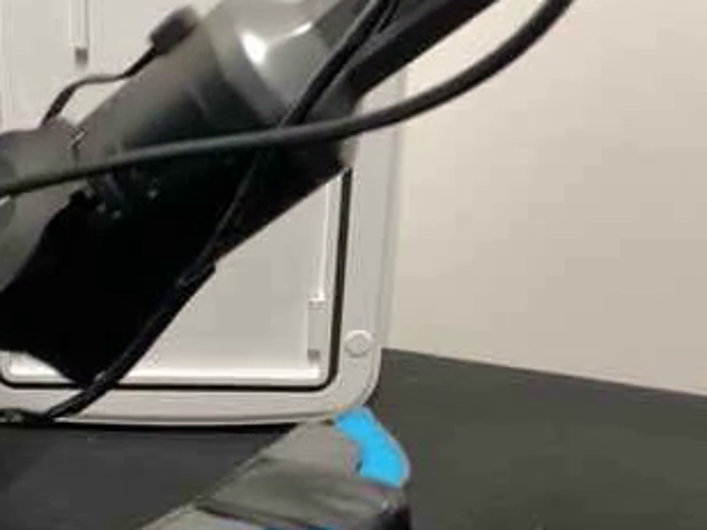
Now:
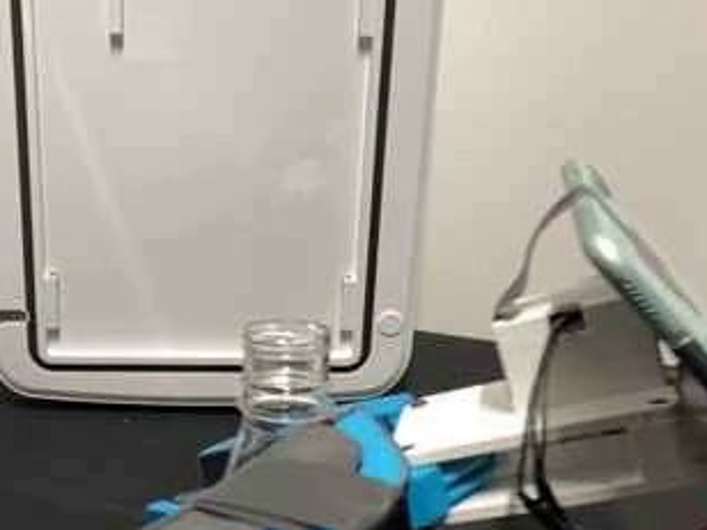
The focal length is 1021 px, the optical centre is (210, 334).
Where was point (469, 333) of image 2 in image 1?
[437, 353]
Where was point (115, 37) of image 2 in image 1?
[80, 52]
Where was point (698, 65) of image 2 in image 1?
[666, 86]
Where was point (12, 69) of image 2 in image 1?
out of view
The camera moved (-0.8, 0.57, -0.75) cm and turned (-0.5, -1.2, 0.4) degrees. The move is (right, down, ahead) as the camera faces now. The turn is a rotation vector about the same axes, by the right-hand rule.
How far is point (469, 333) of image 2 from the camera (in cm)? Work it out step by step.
In image 1: (437, 353)
Lens distortion: small
Corrected for the turn = (437, 353) rotated by (0.5, 1.2, -0.4) degrees = (460, 342)
Shift in x = 460 − 469 = -9 px, too small to triangulate
Estimated depth ≈ 76.4 cm
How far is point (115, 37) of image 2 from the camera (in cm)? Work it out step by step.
In image 1: (80, 52)
Lens distortion: small
Corrected for the turn = (80, 52) rotated by (0.5, 1.2, -0.4) degrees = (99, 44)
Shift in x = 99 − 115 = -16 px
Pixels from centre = 99 − 210 = -111 px
Depth = (focal length × move right − pixels from centre × move ahead) / shift = (1021 × (-0.8) − (-111) × (-0.75)) / (-16) = (-816.8 − 83.25) / (-16) = -900.05 / (-16) = 56.3 cm
